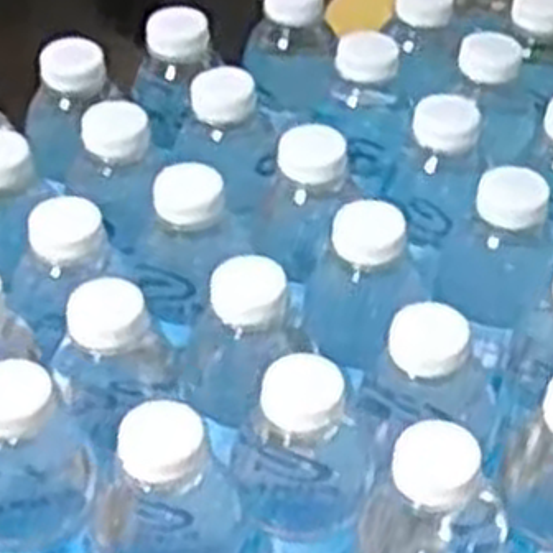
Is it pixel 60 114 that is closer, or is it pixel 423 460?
pixel 423 460

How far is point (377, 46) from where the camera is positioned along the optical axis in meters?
0.651

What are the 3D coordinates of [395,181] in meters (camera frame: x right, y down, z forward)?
(0.060, -0.048, 0.651)

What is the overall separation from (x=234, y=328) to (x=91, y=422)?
0.073m

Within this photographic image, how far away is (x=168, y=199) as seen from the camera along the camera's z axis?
57.4cm

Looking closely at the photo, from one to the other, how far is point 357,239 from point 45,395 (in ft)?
0.497

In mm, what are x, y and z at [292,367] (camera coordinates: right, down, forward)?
(6, 35, 493)

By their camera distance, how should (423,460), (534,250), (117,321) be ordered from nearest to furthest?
(423,460) → (117,321) → (534,250)

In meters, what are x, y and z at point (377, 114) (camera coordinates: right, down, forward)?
(0.052, -0.084, 0.664)

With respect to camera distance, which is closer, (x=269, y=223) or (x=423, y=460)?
(x=423, y=460)

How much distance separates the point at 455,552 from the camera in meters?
0.484

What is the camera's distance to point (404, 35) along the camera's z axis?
69.9 cm

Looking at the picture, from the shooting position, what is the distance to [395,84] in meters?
0.669

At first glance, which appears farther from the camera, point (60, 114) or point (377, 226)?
point (60, 114)

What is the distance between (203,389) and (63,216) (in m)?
0.096

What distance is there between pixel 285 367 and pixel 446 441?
7.0 cm

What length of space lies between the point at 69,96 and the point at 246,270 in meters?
0.174

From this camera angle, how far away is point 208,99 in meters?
0.622

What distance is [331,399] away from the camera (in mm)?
488

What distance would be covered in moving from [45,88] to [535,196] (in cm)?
25.1

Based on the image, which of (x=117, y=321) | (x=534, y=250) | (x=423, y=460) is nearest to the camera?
(x=423, y=460)

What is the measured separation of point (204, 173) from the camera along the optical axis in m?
0.576

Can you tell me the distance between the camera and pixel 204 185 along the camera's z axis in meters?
0.575
